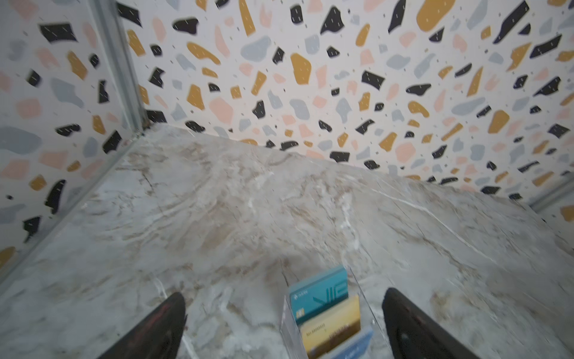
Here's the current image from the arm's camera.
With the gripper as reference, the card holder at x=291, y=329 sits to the right.
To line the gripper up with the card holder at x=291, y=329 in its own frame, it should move 1.1 cm right and 15.4 cm down.
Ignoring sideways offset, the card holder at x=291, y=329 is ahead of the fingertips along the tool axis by 8.0 cm.
